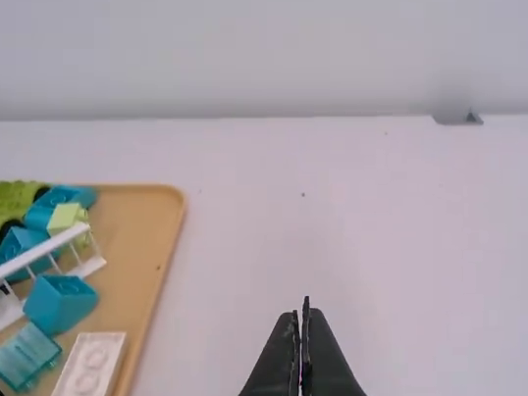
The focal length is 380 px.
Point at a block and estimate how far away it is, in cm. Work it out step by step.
Position in the image: (61, 300)
Endpoints: (35, 282), (79, 320)
Apparent size = sqrt((79 - 35)^2 + (320 - 282)^2) = 58 px
Actual size ≈ 4.0 cm
Distance = focal length * actual size / apparent size = 380 * 4.0 / 58 = 26.2 cm
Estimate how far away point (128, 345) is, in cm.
26.3
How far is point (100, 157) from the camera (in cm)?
45.9
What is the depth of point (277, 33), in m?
0.50
